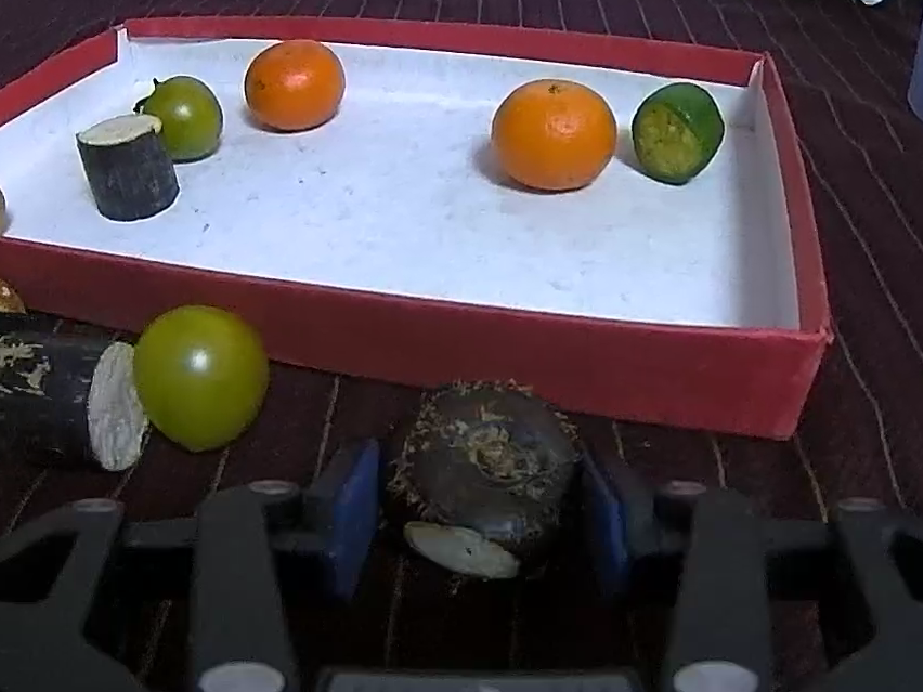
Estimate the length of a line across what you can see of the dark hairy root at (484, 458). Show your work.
Real size: about 3.4 cm
Edges: (459, 575), (501, 383)
Apparent size = sqrt((501 - 459)^2 + (575 - 383)^2) = 197 px
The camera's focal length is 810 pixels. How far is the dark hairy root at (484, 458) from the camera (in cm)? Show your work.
Distance = focal length * real size / apparent size = 810 * 3.4 / 197 = 14.0 cm
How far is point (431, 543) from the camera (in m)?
0.127
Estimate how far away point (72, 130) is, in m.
0.341
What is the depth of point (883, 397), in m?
0.193
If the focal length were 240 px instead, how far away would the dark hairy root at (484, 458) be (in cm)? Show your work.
Distance = focal length * real size / apparent size = 240 * 3.4 / 197 = 4.1 cm
